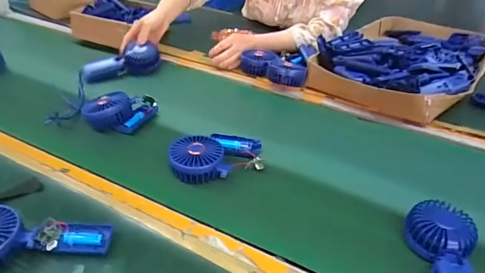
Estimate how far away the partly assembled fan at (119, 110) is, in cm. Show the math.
Edge pixels: (81, 108), (156, 114)
Actual size: about 14.3 cm
Size in pixels = sqrt((156 - 81)^2 + (114 - 108)^2) = 75 px
Focal length: about 400 px
Distance from the camera = focal length * actual size / size in pixels = 400 * 14.3 / 75 = 76.3 cm
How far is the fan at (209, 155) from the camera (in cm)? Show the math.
Edge pixels: (168, 162), (261, 151)
Actual size: about 15.6 cm
Size in pixels = sqrt((261 - 168)^2 + (162 - 151)^2) = 94 px
Distance from the camera = focal length * actual size / size in pixels = 400 * 15.6 / 94 = 66.4 cm
